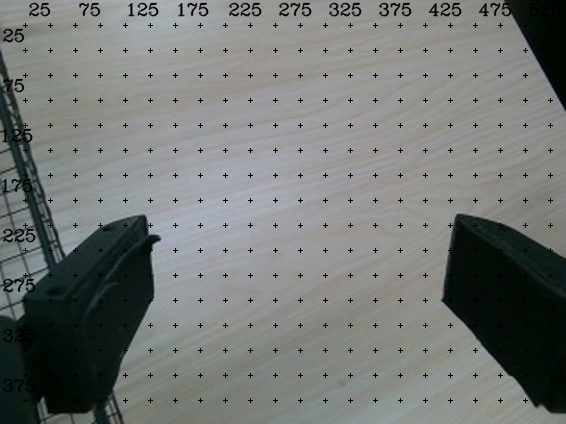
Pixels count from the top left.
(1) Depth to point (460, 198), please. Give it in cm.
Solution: 37.5cm.
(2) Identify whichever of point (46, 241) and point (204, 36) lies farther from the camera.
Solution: Point (204, 36).
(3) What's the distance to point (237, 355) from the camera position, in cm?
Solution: 27.2cm.
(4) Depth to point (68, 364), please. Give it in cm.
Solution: 6.4cm.
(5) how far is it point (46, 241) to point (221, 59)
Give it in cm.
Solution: 23.8cm.
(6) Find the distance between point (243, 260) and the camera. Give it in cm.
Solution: 29.1cm.
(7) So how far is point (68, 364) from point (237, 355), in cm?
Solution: 22.2cm.
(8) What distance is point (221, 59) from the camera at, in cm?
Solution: 33.2cm.
